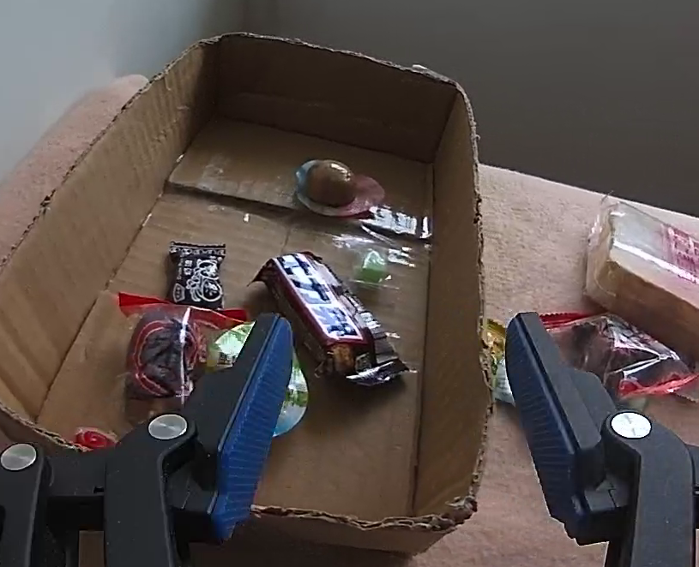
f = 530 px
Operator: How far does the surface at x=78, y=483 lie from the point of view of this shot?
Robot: Relative to the camera, the surface at x=78, y=483 sits at a depth of 2.9 inches.
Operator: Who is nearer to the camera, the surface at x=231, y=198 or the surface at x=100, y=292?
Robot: Of the surface at x=231, y=198 and the surface at x=100, y=292, nearest the camera position is the surface at x=100, y=292.
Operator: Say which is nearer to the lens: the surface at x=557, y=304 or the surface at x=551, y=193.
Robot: Comparing the surface at x=557, y=304 with the surface at x=551, y=193, the nearer to the camera is the surface at x=557, y=304.
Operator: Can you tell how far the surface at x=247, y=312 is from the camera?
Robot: The camera's distance to the surface at x=247, y=312 comes out to 9.6 inches.
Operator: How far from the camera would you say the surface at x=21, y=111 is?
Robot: Looking through the camera, the surface at x=21, y=111 is about 11.0 inches away.
